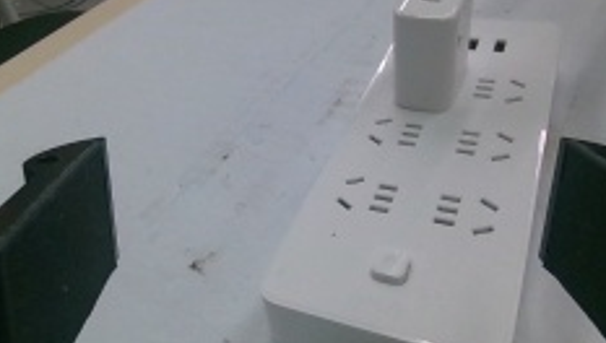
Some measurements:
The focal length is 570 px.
Distance, the surface at 217,294 to the surface at 334,198? roughly 6.5 centimeters
Measure the surface at 245,50 to the surface at 29,276, straight line. Estimated: 34.2 centimeters.
What's the camera depth reading for the surface at 24,305? About 7.2 centimeters from the camera.
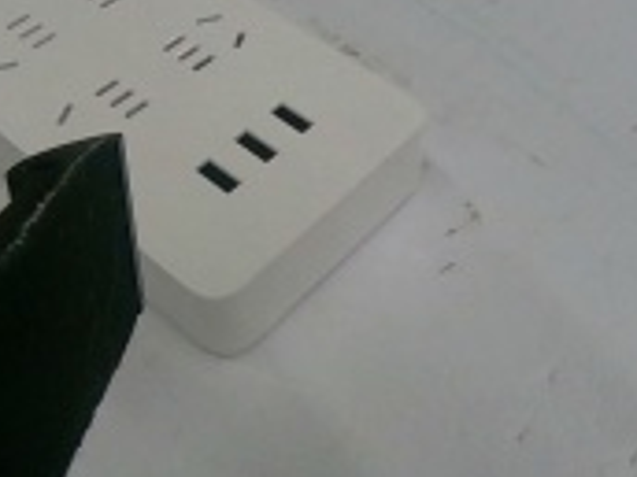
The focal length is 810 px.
Distance, the surface at 5,109 to the surface at 549,208? roughly 16.0 centimeters
Measure the surface at 68,9 to the surface at 68,312, straight line. Estimated: 18.3 centimeters.
What's the camera depth reading for the surface at 549,208? About 24.2 centimeters from the camera.
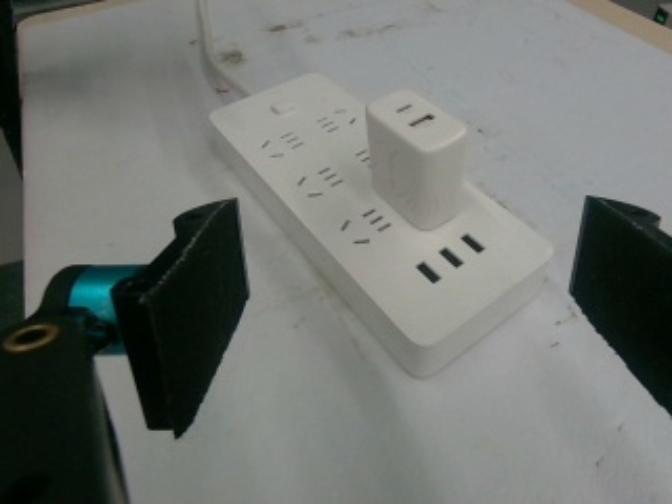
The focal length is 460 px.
Distance, the surface at 649,311 to the surface at 626,61? roughly 37.9 centimeters
Measure the surface at 219,442 to the surface at 13,358, straight line. Estimated: 14.3 centimeters.
What's the camera depth reading for the surface at 219,442? About 19.4 centimeters from the camera.
